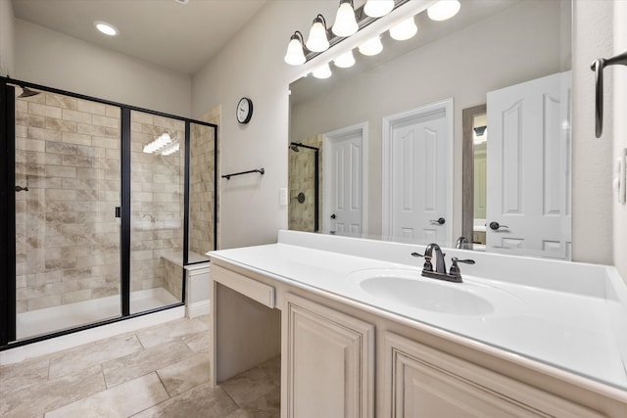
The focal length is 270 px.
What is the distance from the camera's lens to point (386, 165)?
4.51 ft

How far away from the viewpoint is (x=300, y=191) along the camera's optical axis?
185cm

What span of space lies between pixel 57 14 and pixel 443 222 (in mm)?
3347

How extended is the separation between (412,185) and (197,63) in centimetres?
293

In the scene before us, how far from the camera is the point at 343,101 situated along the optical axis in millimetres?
1573

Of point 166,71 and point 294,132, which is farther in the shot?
point 166,71

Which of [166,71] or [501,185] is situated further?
[166,71]

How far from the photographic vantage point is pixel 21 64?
7.68 ft

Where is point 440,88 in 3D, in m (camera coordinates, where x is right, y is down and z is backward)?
(0.55, -0.53, -1.18)

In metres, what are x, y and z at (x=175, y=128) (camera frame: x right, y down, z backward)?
(-1.36, -0.79, -2.68)

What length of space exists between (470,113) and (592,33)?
380 millimetres

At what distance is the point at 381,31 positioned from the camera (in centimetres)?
139

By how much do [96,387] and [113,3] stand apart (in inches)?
107

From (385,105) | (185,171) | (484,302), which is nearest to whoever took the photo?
(484,302)

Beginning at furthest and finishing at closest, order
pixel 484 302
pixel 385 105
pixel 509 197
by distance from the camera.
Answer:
1. pixel 385 105
2. pixel 509 197
3. pixel 484 302

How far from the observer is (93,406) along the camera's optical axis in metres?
1.36

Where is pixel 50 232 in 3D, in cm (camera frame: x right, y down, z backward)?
(-230, 21, -236)

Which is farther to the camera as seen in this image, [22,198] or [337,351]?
[22,198]

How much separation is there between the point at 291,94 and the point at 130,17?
1662mm

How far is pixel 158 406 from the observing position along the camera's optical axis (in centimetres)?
137

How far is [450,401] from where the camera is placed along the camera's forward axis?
1.94 ft

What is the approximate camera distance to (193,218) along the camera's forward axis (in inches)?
108

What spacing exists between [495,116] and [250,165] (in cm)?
178
